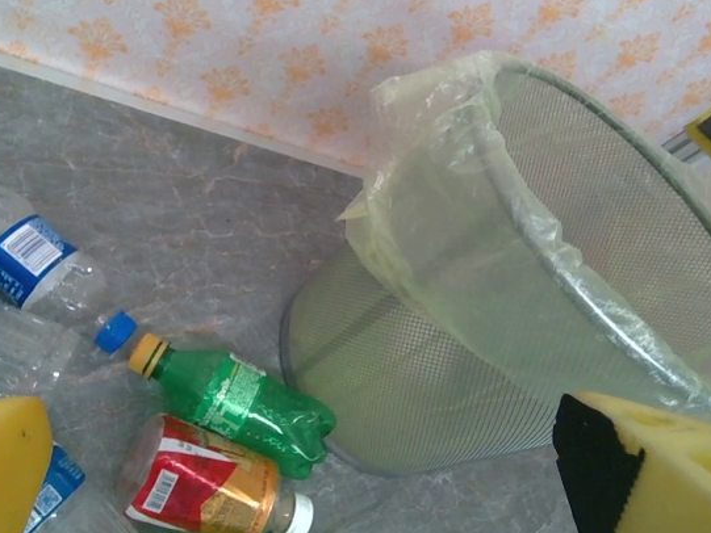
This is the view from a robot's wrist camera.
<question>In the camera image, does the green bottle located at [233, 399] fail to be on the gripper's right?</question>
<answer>yes</answer>
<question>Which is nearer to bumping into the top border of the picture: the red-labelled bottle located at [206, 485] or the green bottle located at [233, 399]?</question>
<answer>the green bottle</answer>
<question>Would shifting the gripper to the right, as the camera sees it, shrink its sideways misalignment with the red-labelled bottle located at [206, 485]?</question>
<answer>no</answer>
